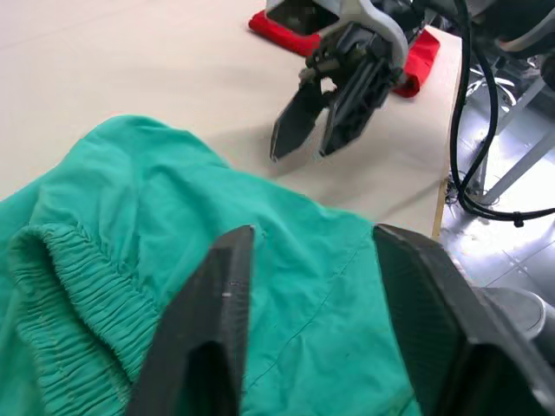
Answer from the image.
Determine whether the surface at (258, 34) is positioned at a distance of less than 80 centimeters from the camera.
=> Yes.
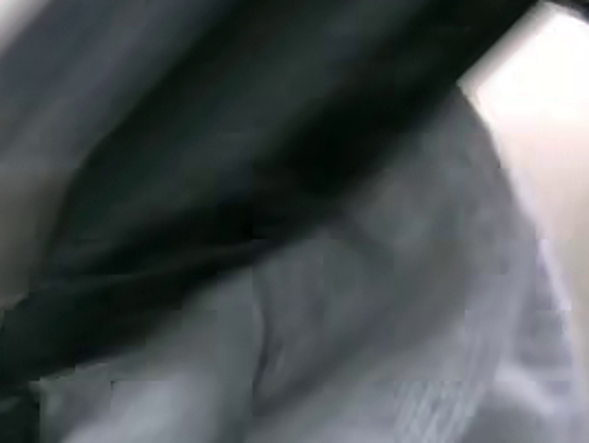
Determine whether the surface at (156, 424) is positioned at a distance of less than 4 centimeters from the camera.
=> No.
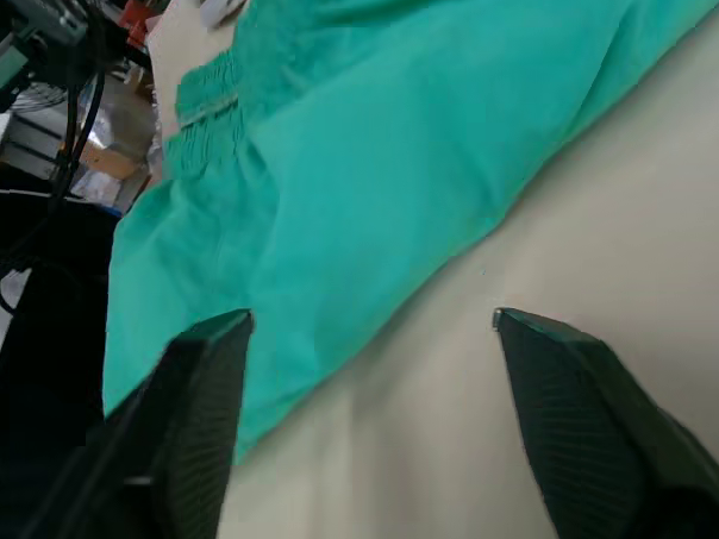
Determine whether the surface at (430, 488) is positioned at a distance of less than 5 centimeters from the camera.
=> No.
